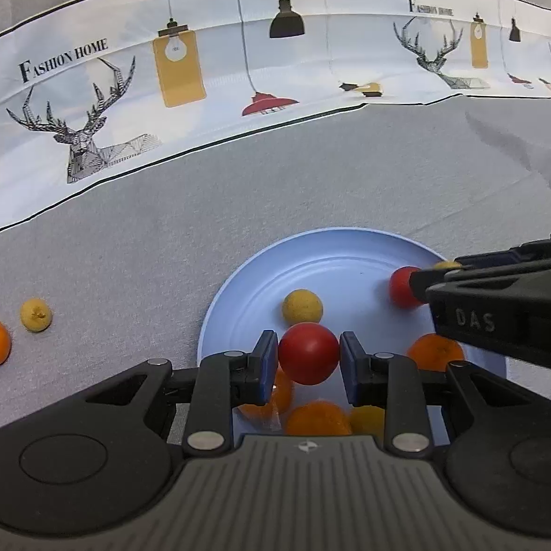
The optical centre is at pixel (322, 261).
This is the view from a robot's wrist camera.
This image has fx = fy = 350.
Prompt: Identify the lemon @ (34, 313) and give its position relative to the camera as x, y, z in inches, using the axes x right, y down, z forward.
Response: [-8.4, 1.8, 8.0]

